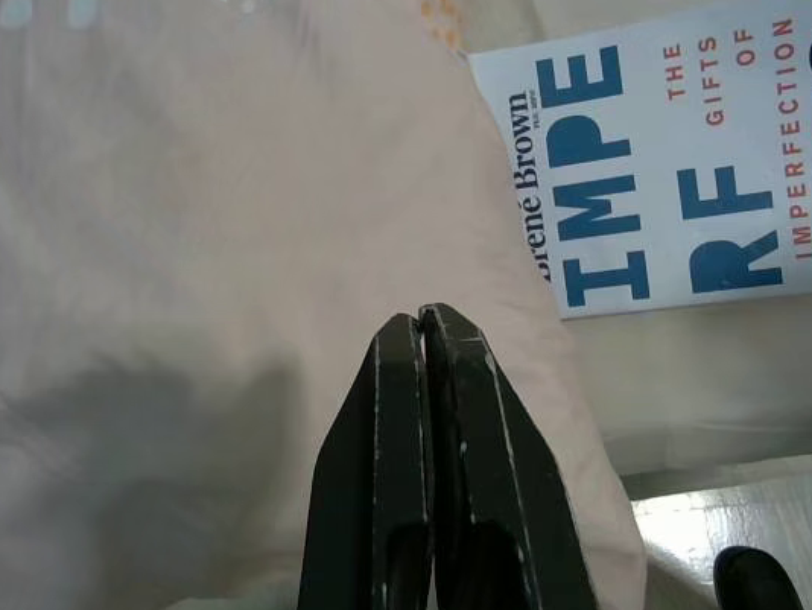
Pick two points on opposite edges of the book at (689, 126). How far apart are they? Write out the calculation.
Physical span ≈ 14.6 cm
Edge pixels: (665, 19), (728, 300)
Span in the image = √((728 − 665)² + (300 − 19)²) = 288 px
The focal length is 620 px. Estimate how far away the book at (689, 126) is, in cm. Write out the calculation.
Depth = focal length × physical span ÷ span in the image = 620 × 14.6 ÷ 288 = 31.4 cm
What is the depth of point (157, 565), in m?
0.246
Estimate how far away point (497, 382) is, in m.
0.083
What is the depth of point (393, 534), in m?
0.065
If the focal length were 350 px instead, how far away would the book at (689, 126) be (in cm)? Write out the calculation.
Depth = focal length × physical span ÷ span in the image = 350 × 14.6 ÷ 288 = 17.7 cm
